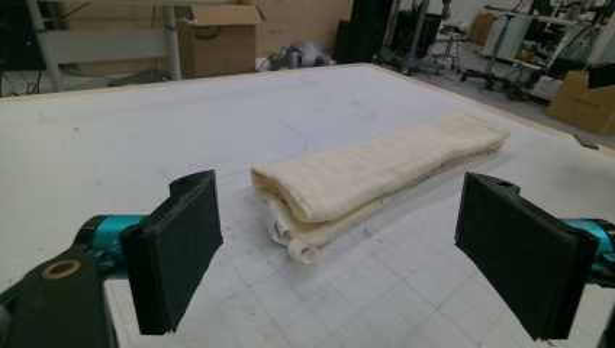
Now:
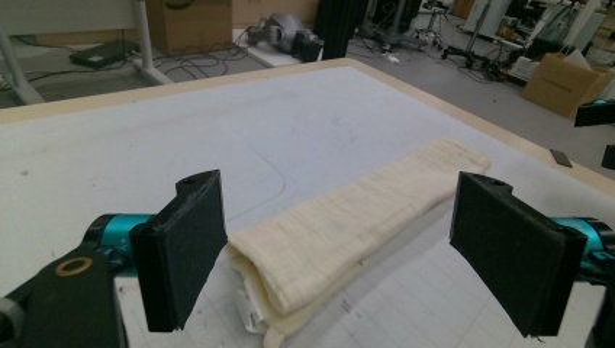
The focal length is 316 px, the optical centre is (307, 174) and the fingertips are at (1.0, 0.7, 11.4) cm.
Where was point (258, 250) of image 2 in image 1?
[283, 173]
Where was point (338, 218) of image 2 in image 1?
[358, 162]
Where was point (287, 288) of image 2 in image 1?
[310, 200]
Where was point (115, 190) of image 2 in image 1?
[152, 143]
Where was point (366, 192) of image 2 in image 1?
[384, 146]
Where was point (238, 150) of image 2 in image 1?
[263, 120]
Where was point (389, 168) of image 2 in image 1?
[407, 132]
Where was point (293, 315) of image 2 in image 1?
[316, 230]
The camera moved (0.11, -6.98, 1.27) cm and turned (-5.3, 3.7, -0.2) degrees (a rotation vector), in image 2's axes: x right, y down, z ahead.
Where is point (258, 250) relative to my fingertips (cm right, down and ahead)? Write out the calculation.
Match in image 1: (283, 173)
Lens distortion: small
Without the rotation = (283, 173) rotated by (5.3, -3.7, 0.2) degrees = (262, 143)
Parallax in y = 143 − 250 = -107 px
Pixels from centre = 143 − 174 = -31 px
Depth = (focal length × move down − pixels from centre × move ahead) ÷ parallax = (316 × (-6.98) − (-31) × 1.27) ÷ (-107) = (-2205.68 − (-39.37)) ÷ (-107) = -2166.31 ÷ (-107) = 20.2 cm
Right of the camera = (x − centre x) × depth ÷ focal length = (258 − 307) × 20.2 ÷ 316 = -3.1 cm
Down from the camera = (y − centre y) × depth ÷ focal length = (250 − 174) × 20.2 ÷ 316 = 4.9 cm
Offset = (right, down, depth) − fingertips = (-3.1, 4.9, 20.2) − (1.0, 0.7, 11.4) = (-4.1, 4.2, 8.8) cm
Between the fingers? no
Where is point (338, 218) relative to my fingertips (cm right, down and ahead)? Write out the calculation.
Match in image 1: (358, 162)
Lens distortion: small
Without the rotation = (358, 162) rotated by (5.3, -3.7, 0.2) degrees = (338, 133)
Parallax in y = 133 − 218 = -85 px
Pixels from centre = 133 − 174 = -41 px
Depth = (focal length × move down − pixels from centre × move ahead) ÷ parallax = (316 × (-6.98) − (-41) × 1.27) ÷ (-85) = (-2205.68 − (-52.07)) ÷ (-85) = -2153.61 ÷ (-85) = 25.3 cm
Right of the camera = (x − centre x) × depth ÷ focal length = (338 − 307) × 25.3 ÷ 316 = 2.5 cm
Down from the camera = (y − centre y) × depth ÷ focal length = (218 − 174) × 25.3 ÷ 316 = 3.5 cm
Offset = (right, down, depth) − fingertips = (2.5, 3.5, 25.3) − (1.0, 0.7, 11.4) = (1.5, 2.8, 13.9) cm
Between the fingers? no
